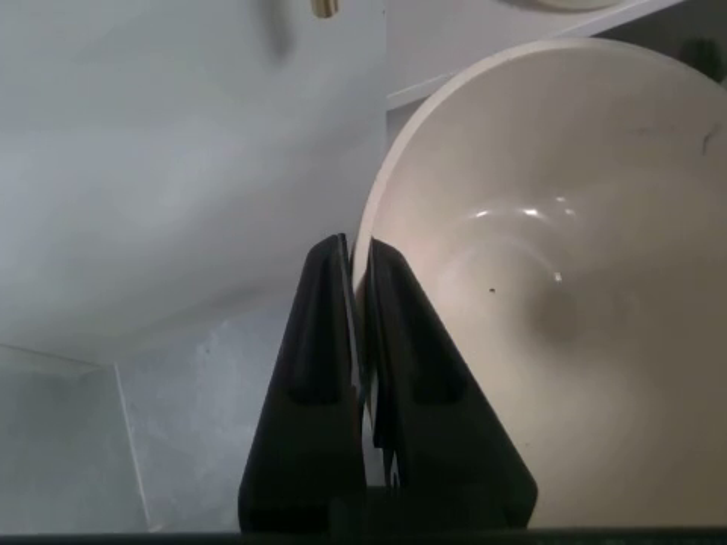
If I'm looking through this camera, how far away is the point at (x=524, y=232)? The point at (x=524, y=232) sits about 0.187 metres away.
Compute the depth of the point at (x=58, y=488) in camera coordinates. Maybe 0.488 metres.
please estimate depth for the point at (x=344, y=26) Roughly 0.259 metres.
